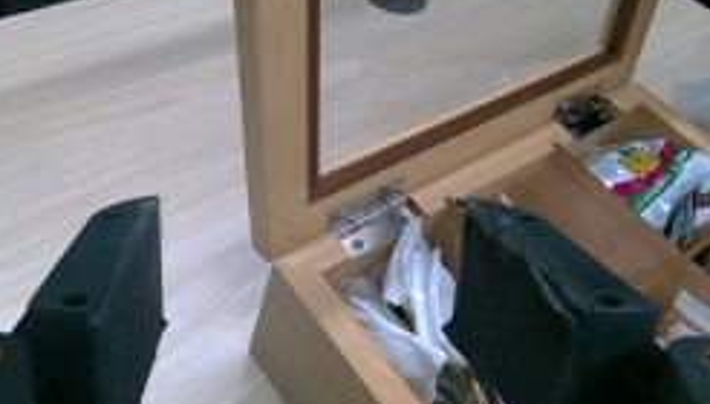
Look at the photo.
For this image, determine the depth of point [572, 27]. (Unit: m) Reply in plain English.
That's 0.301 metres.
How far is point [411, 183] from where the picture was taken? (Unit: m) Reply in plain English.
About 0.259 metres.
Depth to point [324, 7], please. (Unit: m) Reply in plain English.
Close to 0.198 metres.
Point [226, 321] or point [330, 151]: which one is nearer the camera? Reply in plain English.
The closer one is point [330, 151].
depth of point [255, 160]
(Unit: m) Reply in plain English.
Around 0.203 metres.
